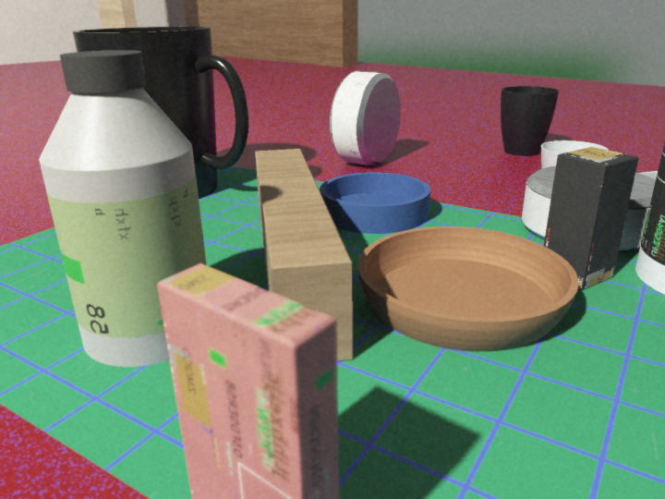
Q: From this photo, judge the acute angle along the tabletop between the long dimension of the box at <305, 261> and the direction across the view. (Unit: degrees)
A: 81°
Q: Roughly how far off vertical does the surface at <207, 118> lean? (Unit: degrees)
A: 3°
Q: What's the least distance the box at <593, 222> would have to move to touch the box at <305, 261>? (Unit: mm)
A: 123 mm
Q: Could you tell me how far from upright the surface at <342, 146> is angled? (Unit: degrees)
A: 27°
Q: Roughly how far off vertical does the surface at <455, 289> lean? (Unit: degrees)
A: 90°
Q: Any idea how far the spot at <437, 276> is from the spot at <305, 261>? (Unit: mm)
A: 112 mm
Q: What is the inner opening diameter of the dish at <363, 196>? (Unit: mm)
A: 72 mm
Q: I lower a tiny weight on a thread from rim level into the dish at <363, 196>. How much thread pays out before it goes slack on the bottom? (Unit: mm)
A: 16 mm
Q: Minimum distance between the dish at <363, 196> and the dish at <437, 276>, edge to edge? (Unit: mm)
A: 42 mm
